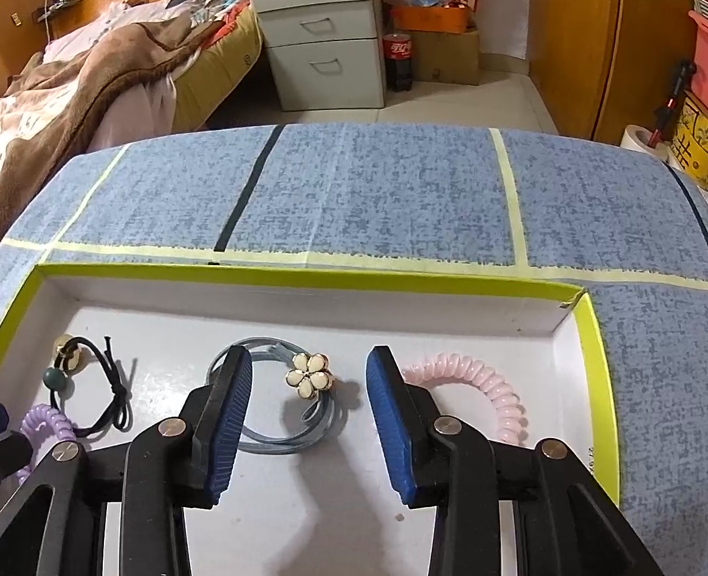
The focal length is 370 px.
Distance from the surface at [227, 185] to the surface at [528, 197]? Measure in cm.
about 18 cm

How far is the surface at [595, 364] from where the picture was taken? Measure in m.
about 0.11 m

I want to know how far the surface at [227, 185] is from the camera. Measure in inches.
about 9 in

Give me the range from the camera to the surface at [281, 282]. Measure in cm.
about 14 cm

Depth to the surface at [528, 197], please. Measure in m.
about 0.19 m

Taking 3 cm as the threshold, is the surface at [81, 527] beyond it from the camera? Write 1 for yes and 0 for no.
1

